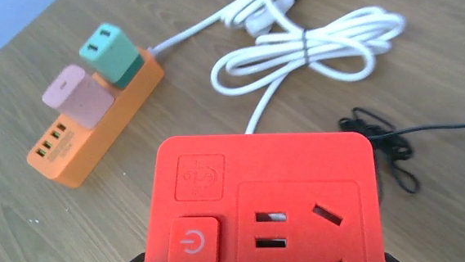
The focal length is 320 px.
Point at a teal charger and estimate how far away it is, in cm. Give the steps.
Position in the image: (108, 50)
Opposite edges: (98, 72), (127, 38)
Apparent size = √((127 - 98)² + (72 - 38)²) = 45 px
Real size ≈ 4.2 cm
Depth = focal length × real size / apparent size = 320 × 4.2 / 45 = 29.9 cm
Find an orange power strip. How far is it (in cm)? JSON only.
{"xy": [69, 150], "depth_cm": 30.5}
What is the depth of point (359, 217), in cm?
7.6
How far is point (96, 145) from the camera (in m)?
0.32
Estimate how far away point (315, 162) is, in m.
0.08
